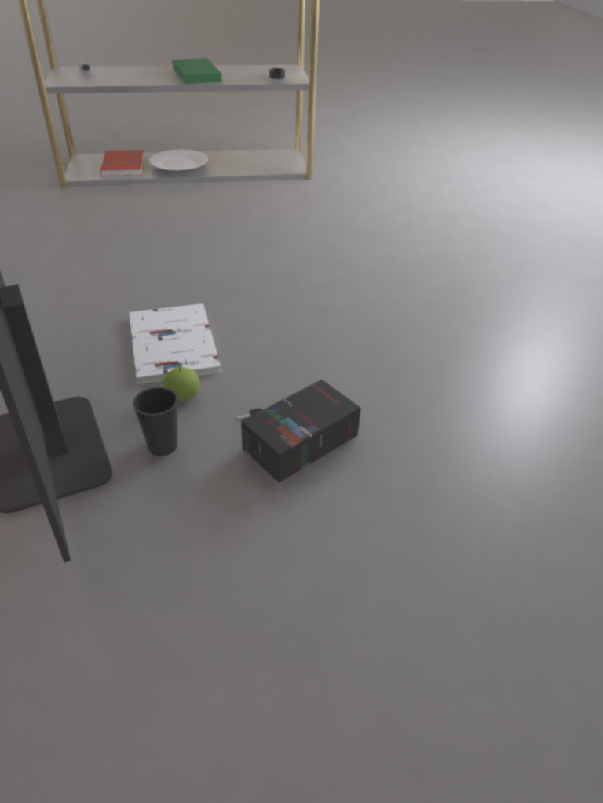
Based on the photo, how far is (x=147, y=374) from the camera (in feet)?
3.70

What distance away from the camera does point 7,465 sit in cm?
95.6

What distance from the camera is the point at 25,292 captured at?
53.46 inches

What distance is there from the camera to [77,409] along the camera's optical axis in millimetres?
1057

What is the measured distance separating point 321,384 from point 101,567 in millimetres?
441

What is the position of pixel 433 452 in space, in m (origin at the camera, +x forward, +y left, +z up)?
(1.015, -0.214, -0.083)

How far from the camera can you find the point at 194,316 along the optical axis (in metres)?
1.28

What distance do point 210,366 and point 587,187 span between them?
141.1cm

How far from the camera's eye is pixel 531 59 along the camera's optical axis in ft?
10.63

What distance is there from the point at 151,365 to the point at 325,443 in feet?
1.23

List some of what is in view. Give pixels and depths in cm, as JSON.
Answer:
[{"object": "box", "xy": [300, 429], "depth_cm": 95.7}, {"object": "cup", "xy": [158, 424], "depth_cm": 94.0}]

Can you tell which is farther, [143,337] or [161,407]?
[143,337]

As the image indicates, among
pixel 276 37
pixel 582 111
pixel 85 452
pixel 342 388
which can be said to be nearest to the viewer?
pixel 85 452

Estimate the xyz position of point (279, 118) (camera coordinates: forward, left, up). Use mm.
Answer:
(2353, 84, 1063)

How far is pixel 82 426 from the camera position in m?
1.03

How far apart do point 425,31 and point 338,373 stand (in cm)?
341.2

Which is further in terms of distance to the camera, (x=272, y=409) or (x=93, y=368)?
(x=93, y=368)

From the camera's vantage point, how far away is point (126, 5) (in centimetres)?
414.4
